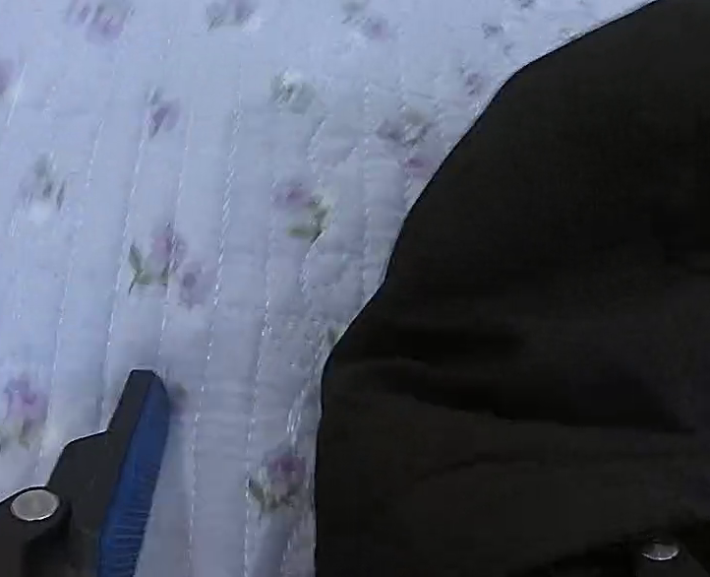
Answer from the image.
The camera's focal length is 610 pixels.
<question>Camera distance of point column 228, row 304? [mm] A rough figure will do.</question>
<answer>The depth is 129 millimetres.</answer>
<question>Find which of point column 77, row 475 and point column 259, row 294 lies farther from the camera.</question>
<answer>Point column 259, row 294 is farther.</answer>
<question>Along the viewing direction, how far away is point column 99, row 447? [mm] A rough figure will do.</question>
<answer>About 89 millimetres from the camera.</answer>
